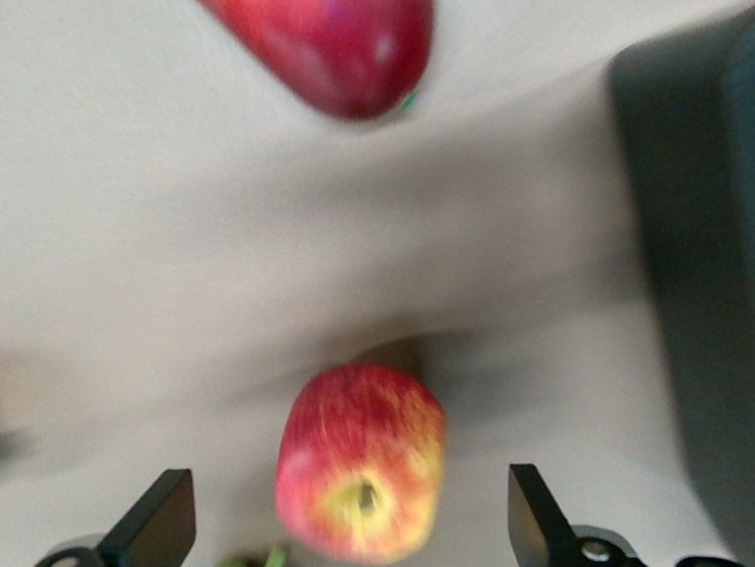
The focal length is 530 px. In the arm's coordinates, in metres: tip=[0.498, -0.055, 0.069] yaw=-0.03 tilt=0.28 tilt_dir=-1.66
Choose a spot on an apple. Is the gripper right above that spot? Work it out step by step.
Apple: pixel (363, 435)
Spot straight below the gripper: (360, 415)
Offset right in the picture ≈ 0.002 m
Offset up in the picture ≈ -0.004 m
Picture right, in the arm's axes = (cos(yaw), sin(yaw)) = (cos(-0.03), sin(-0.03)) = (1.000, -0.030)
Picture up, in the arm's axes = (-sin(yaw), cos(yaw)) = (0.030, 1.000)
Move = offset right × picture right + offset up × picture up = 0.002 × (1.000, -0.030) + (-0.004) × (0.030, 1.000) = (0.002, -0.004) m
Goal = tip + move = (0.498, -0.055) + (0.002, -0.004) = (0.500, -0.059) m
Length of the move = √(0.002² + (-0.004)²) = 0.004 m
Lined up (within 0.02 m)? 0.004 < 0.02, so yes
